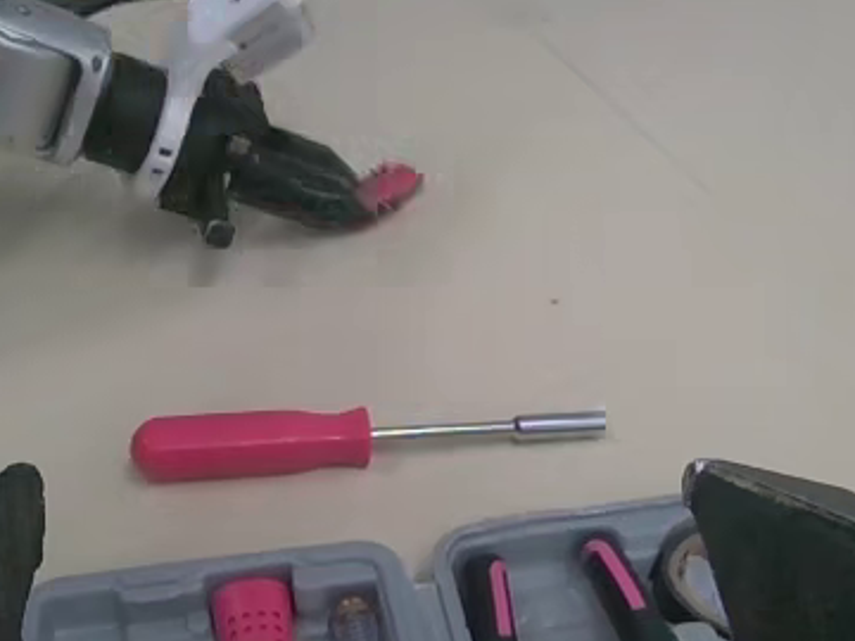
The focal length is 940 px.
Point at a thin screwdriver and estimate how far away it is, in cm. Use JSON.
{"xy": [267, 442], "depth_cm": 32.7}
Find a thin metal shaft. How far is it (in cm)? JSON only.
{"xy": [535, 426], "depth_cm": 33.8}
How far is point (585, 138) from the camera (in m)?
0.498
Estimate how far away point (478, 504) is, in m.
0.320
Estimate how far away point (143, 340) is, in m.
0.390
